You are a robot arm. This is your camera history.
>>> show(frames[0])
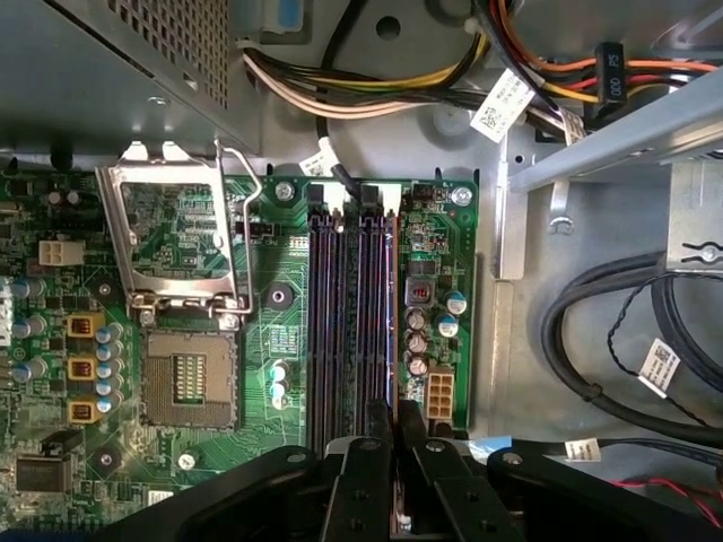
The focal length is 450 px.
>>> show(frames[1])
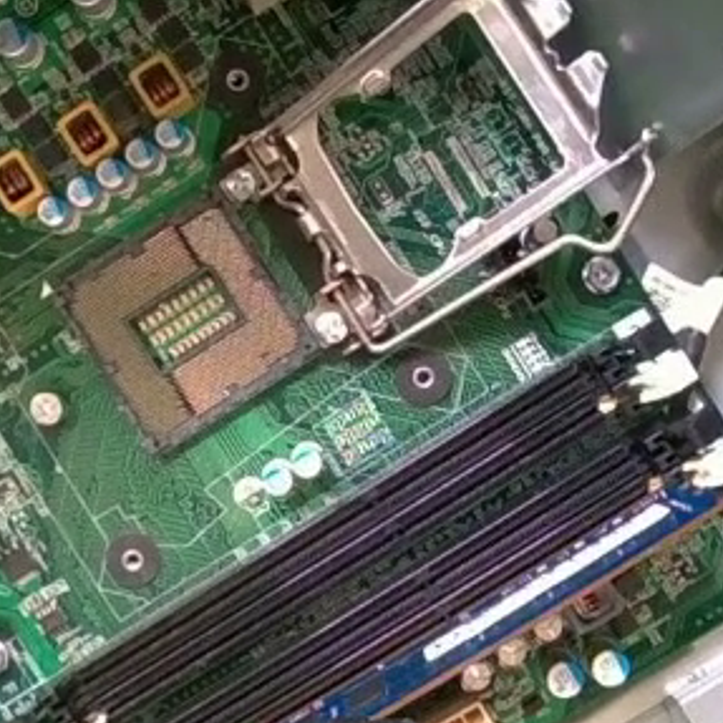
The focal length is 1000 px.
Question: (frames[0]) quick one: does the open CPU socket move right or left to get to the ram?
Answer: Right

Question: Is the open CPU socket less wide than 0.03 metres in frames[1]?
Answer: No

